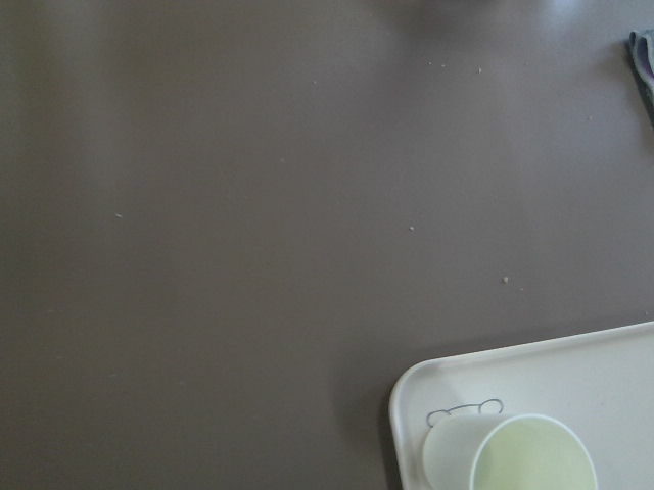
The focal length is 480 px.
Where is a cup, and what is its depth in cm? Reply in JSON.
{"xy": [464, 459], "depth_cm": 25.5}
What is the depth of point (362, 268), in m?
0.341
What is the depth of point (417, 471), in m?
0.318
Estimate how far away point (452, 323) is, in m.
0.349
